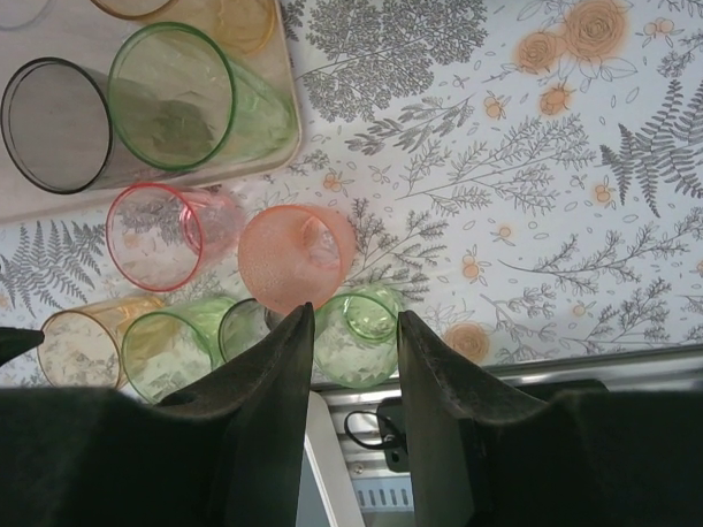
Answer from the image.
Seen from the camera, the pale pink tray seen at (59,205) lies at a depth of 18.2in.
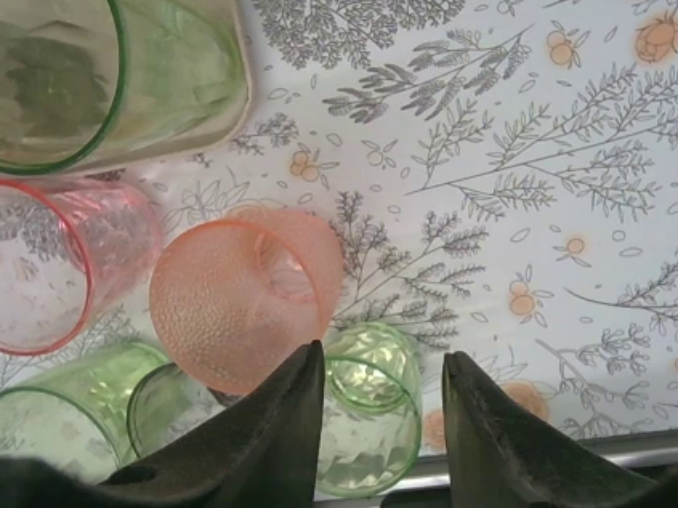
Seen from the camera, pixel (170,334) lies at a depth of 11.3in.
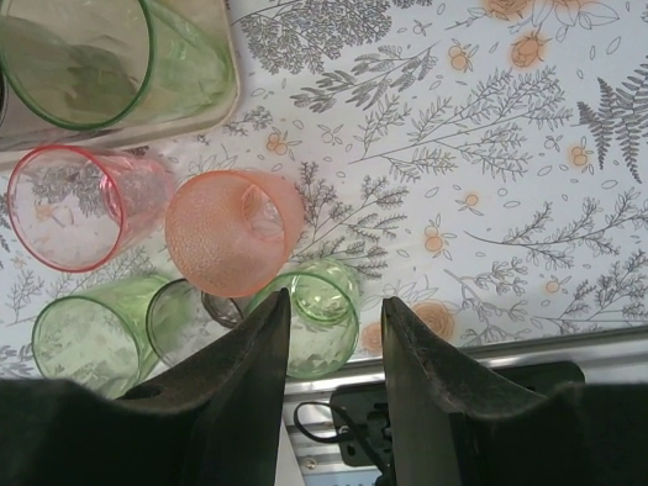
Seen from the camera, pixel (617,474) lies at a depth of 1.2in.
